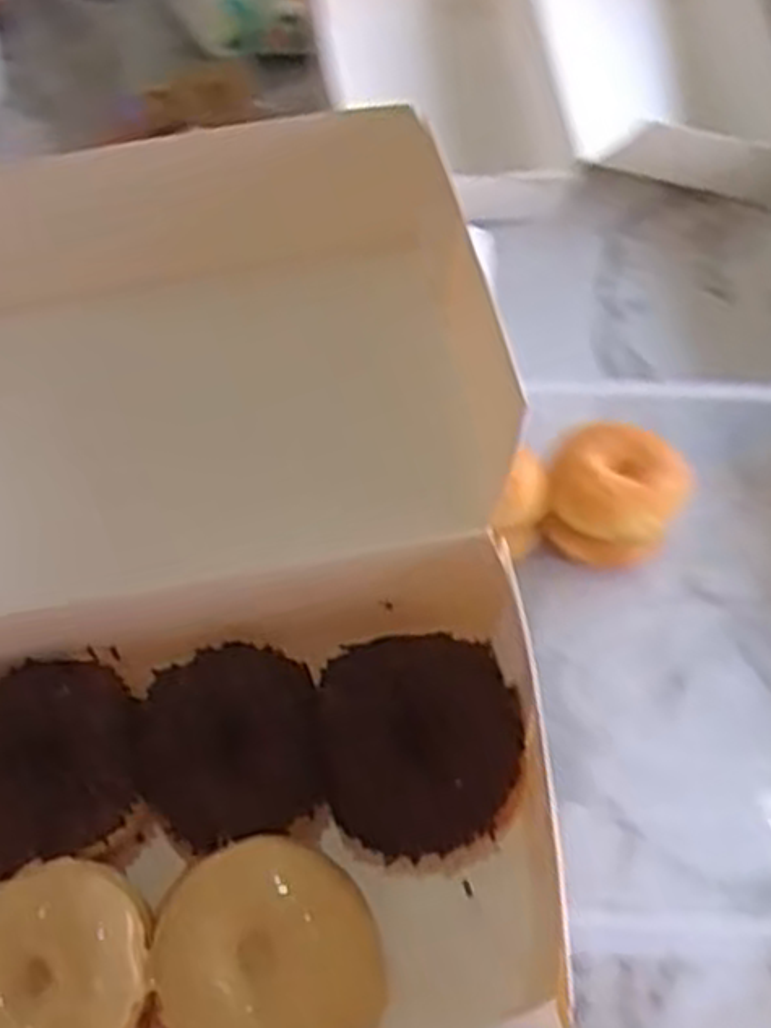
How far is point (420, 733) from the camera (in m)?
0.363
